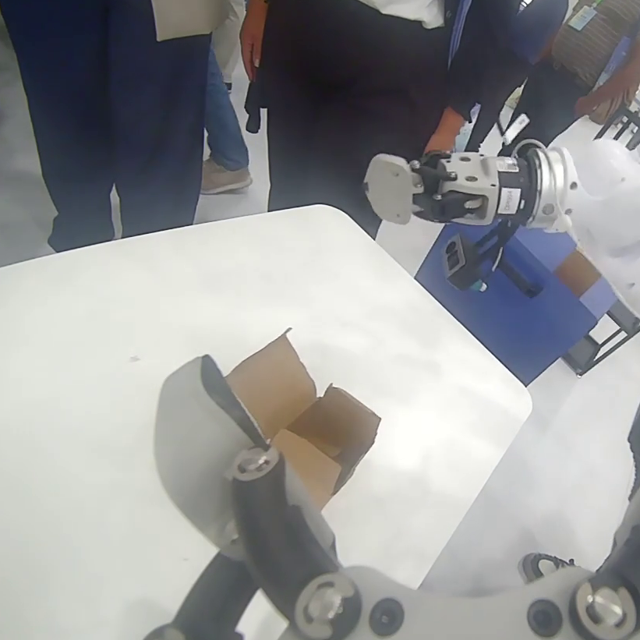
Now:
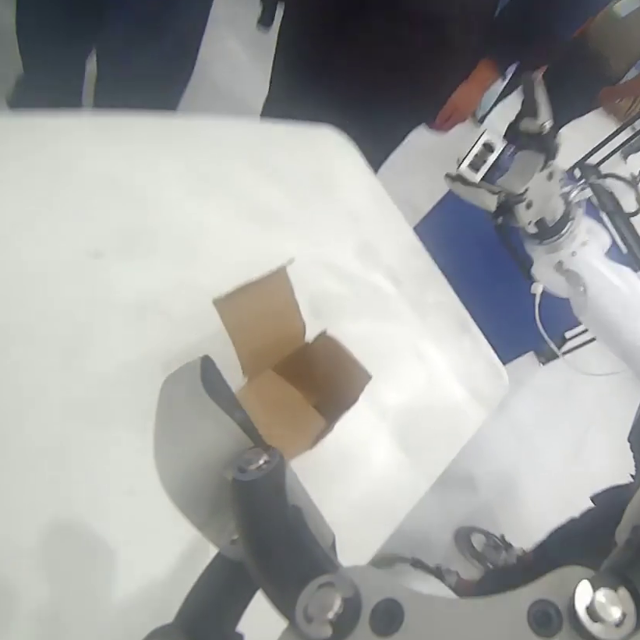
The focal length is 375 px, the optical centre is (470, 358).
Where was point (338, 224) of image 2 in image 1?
[340, 289]
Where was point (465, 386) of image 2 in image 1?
[485, 413]
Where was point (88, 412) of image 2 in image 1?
[140, 497]
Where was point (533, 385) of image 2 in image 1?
[573, 397]
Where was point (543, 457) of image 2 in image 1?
[600, 470]
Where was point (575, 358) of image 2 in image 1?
[612, 361]
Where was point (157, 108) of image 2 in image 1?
[175, 226]
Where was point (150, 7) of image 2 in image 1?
[152, 137]
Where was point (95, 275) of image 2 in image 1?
[134, 379]
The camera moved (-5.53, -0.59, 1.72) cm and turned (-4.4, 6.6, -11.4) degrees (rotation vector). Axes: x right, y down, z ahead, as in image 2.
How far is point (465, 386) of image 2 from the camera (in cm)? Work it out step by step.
Same point in image 1: (485, 413)
Lens distortion: small
With the camera's turn undone = (485, 413) rotated by (4.4, -6.6, 11.4) degrees = (434, 382)
Shift in x = 434 − 465 = -31 px
Pixels from centre = 434 − 470 = -36 px
Depth = (focal length × move right − pixels from centre × move ahead) ÷ shift = (375 × (-5.53) − (-36) × 1.72) ÷ (-31) = (-2073.75 − (-61.92)) ÷ (-31) = -2011.83 ÷ (-31) = 64.9 cm
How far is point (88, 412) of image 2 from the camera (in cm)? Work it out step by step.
Same point in image 1: (140, 497)
Lens distortion: too large to triangulate
Depth by eye ≈ 29.4 cm
